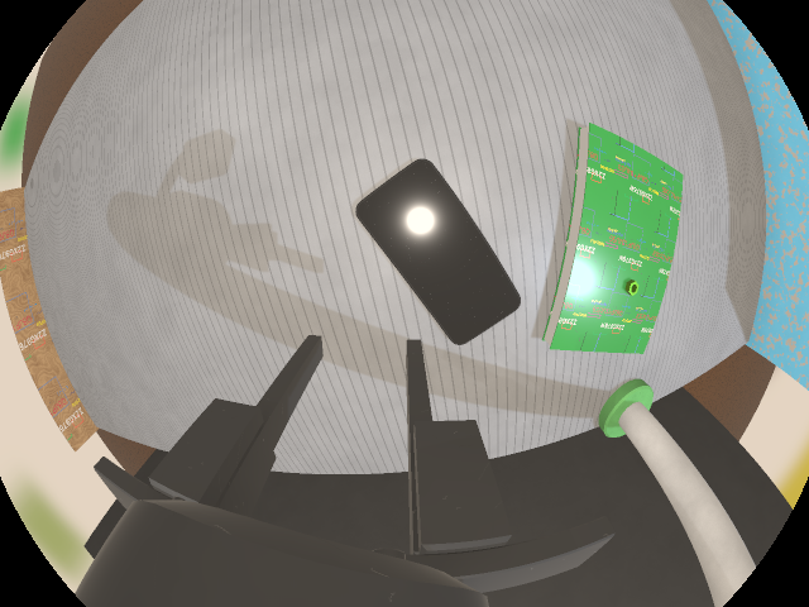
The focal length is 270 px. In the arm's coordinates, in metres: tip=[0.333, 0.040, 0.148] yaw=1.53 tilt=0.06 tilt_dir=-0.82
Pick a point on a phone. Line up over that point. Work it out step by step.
Phone: at (439, 251)
Going straight down, the gripper lands at: (384, 290)
Error right in the image ≈ 0.044 m
Error up in the image ≈ 0.038 m
Image right, in the arm's axes = (cos(yaw), sin(yaw)) = (cos(1.53), sin(1.53)) = (0.041, 0.999)
Image up, in the arm's axes = (-sin(yaw), cos(yaw)) = (-0.999, 0.041)
Move = error right * image right + error up * image up = 0.044 * (0.041, 0.999) + 0.038 * (-0.999, 0.041) = (-0.036, 0.046) m
New position = tip + move = (0.333, 0.040) + (-0.036, 0.046) = (0.297, 0.086) m
Distance to move = sqrt((-0.036)^2 + 0.046^2) = 0.058 m
Lined up before the move (within 0.02 m)? 0.058 >= 0.02, so no
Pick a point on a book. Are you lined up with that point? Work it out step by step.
Book: at (614, 247)
Going straight down, the gripper lands at: (384, 290)
Error right in the image ≈ 0.206 m
Error up in the image ≈ 0.058 m
Image right, in the arm's axes = (cos(yaw), sin(yaw)) = (cos(1.53), sin(1.53)) = (0.041, 0.999)
Image up, in the arm's axes = (-sin(yaw), cos(yaw)) = (-0.999, 0.041)
Move = error right * image right + error up * image up = 0.206 * (0.041, 0.999) + 0.058 * (-0.999, 0.041) = (-0.049, 0.208) m
New position = tip + move = (0.333, 0.040) + (-0.049, 0.208) = (0.284, 0.248) m
Distance to move = sqrt((-0.049)^2 + 0.208^2) = 0.214 m
Lined up (within 0.02 m)? 0.214 >= 0.02, so no
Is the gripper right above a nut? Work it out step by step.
Nut: at (632, 286)
Going straight down, the gripper lands at: (384, 290)
Error right in the image ≈ 0.240 m
Error up in the image ≈ 0.024 m
Image right, in the arm's axes = (cos(yaw), sin(yaw)) = (cos(1.53), sin(1.53)) = (0.041, 0.999)
Image up, in the arm's axes = (-sin(yaw), cos(yaw)) = (-0.999, 0.041)
Move = error right * image right + error up * image up = 0.240 * (0.041, 0.999) + 0.024 * (-0.999, 0.041) = (-0.014, 0.241) m
New position = tip + move = (0.333, 0.040) + (-0.014, 0.241) = (0.319, 0.281) m
Distance to move = sqrt((-0.014)^2 + 0.241^2) = 0.241 m
Lined up (within 0.02 m)? 0.241 >= 0.02, so no
